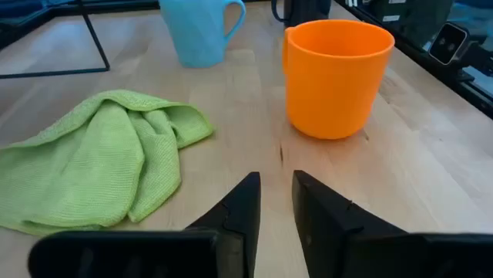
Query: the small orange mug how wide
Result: ~8.1 centimeters
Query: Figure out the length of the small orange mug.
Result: ~11.5 centimeters
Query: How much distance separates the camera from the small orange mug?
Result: ~19.1 centimeters
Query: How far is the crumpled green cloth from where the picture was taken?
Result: ~21.4 centimeters
